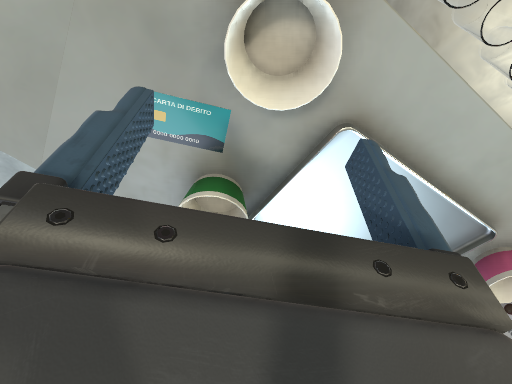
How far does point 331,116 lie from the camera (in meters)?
0.292

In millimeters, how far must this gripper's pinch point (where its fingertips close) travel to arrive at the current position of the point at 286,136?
165

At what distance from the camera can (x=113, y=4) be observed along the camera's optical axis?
0.757 ft

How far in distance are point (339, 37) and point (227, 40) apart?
0.079 metres

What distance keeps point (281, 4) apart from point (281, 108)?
0.081m

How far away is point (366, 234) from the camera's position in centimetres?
40.9

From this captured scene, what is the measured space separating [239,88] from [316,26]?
8.4 cm

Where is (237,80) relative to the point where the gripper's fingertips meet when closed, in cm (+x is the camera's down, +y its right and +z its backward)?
(-5.7, -1.6, -7.5)

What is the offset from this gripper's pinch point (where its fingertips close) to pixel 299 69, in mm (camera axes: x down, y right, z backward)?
(-80, 38, -108)

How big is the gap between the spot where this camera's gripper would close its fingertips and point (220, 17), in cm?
14.6

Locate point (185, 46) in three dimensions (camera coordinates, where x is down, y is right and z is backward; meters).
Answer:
(-0.129, -0.063, -0.250)

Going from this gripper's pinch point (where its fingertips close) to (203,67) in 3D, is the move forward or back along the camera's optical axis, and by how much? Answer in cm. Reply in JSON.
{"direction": "forward", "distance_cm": 11.3}

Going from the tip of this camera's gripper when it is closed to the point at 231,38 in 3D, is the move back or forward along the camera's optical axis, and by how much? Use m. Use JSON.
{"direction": "forward", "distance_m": 0.060}

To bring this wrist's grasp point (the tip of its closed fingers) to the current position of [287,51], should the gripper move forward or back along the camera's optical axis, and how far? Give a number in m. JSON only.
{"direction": "forward", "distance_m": 0.099}

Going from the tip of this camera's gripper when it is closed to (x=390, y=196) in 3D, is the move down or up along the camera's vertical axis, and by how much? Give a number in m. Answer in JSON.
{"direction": "down", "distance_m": 0.034}

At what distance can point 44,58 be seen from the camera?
26.0 centimetres

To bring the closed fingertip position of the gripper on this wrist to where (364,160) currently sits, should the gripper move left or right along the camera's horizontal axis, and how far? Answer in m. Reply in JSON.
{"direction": "right", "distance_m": 0.053}

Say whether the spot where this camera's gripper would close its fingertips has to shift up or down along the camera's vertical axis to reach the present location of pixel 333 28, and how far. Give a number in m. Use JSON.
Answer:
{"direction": "up", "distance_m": 0.085}

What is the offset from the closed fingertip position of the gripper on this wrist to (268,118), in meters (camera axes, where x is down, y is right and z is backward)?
(-0.045, 0.012, -0.145)

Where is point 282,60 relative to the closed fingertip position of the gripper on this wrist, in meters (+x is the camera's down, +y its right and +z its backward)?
(-0.086, 0.023, -0.104)
